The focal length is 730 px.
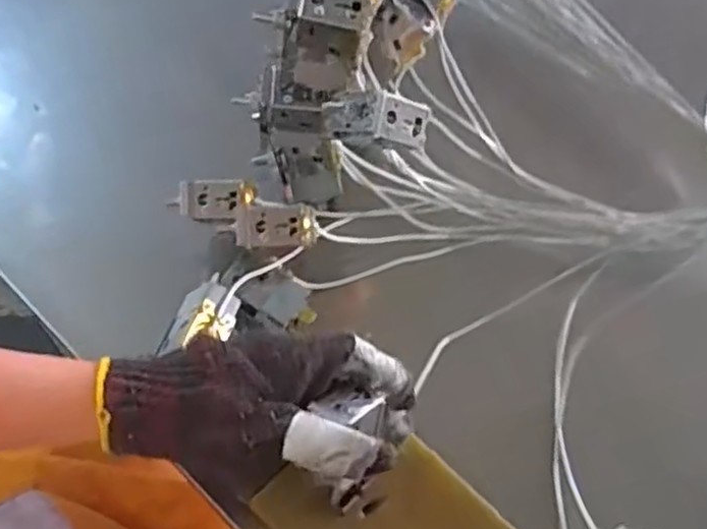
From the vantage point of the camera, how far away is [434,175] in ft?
1.634

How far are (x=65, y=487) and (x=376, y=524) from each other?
0.800ft

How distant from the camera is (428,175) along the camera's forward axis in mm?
497

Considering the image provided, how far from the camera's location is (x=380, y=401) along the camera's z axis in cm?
37.0

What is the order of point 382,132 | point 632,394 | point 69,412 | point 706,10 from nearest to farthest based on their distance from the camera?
point 69,412, point 382,132, point 632,394, point 706,10

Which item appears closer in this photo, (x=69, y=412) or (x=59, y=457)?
(x=69, y=412)

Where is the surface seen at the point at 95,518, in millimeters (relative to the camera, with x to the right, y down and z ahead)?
(-190, 187, 514)

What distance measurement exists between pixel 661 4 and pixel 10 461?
164.0 centimetres

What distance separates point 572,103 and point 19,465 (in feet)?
1.597

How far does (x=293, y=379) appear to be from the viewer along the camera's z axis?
35.1 centimetres

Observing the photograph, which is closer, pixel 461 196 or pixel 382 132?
pixel 382 132

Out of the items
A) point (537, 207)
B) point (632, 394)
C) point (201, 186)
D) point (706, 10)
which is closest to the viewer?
point (201, 186)

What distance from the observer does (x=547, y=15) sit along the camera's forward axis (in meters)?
0.586

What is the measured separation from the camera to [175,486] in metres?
0.559

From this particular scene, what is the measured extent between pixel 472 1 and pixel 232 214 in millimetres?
292

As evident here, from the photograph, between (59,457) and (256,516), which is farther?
(59,457)

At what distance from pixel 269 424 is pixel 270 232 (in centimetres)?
12.1

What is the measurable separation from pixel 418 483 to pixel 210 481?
123 millimetres

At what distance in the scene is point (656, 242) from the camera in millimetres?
501

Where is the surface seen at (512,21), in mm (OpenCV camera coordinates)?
(123, -186, 592)

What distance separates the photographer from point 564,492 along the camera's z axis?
0.437 m

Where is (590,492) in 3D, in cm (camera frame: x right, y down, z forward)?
(18.4, 17.8, 55.9)

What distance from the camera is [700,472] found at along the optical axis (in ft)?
1.735
